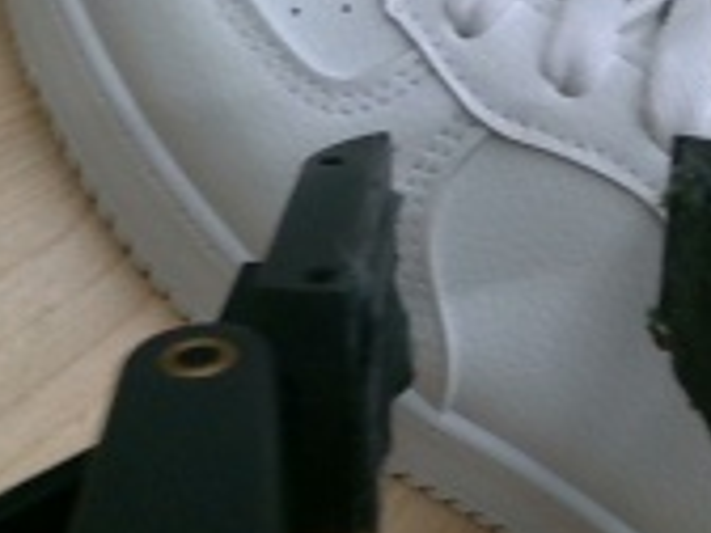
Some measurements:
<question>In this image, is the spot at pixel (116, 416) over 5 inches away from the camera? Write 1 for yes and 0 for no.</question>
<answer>0</answer>
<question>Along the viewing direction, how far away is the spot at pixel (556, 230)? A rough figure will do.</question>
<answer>5 inches</answer>
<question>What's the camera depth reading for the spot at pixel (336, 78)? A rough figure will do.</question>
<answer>5 inches</answer>
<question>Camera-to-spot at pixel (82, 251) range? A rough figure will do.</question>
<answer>7 inches</answer>
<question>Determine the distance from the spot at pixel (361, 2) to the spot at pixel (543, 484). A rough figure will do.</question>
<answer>3 inches</answer>
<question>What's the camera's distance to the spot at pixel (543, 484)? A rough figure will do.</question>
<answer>6 inches</answer>
